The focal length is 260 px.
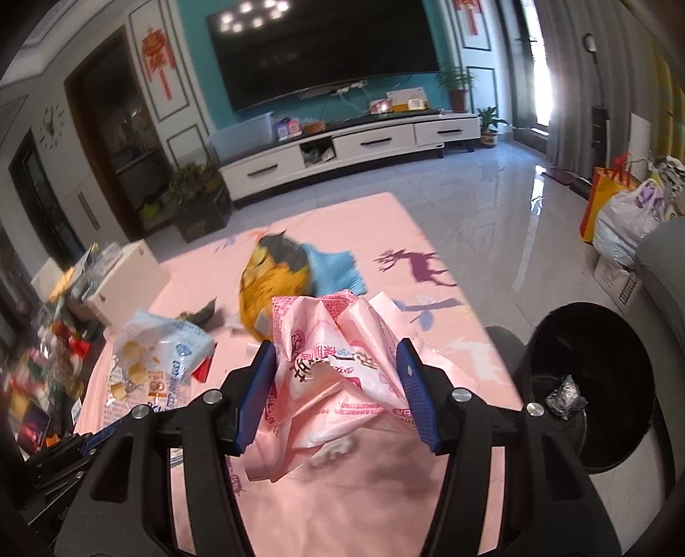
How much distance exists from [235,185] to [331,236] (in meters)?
1.61

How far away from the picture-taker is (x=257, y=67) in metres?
1.43

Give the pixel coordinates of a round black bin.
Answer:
(616, 343)

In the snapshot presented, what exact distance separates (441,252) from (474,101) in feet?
6.04

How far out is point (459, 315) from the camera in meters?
0.30

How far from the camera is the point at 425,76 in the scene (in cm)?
162.3

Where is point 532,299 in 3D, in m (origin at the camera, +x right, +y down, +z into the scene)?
(0.671, 0.074, 0.735)

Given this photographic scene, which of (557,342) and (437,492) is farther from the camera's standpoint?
(557,342)

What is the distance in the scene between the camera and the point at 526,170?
1.47 meters

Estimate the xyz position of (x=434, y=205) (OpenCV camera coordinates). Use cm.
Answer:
(51.1, -39.3, 131.4)

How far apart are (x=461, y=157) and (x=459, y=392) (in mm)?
2191

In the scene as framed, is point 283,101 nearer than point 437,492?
No

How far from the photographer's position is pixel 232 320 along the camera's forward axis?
1.200ft

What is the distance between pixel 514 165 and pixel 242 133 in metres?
2.05

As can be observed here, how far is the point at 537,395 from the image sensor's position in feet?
0.94

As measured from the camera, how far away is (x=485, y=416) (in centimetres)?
6.1

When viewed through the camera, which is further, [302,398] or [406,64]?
[406,64]

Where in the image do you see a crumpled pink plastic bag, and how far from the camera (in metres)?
[338, 368], 0.103 metres

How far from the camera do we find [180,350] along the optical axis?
0.17 m
